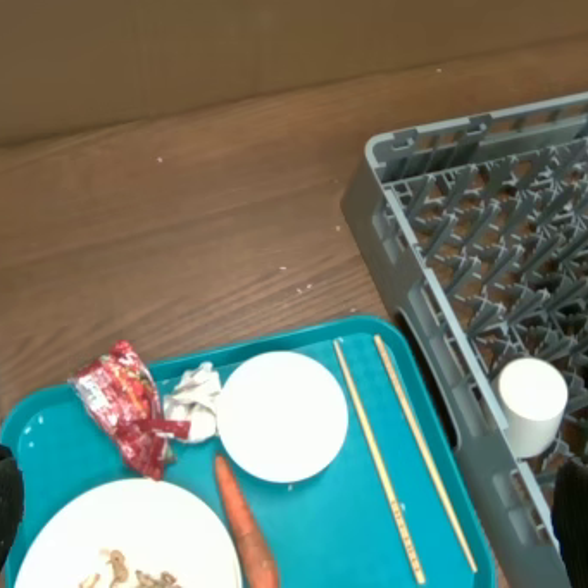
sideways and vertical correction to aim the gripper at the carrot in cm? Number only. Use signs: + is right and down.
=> -3.0, +34.9
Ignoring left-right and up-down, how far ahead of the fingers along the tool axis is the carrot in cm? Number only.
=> 26.2
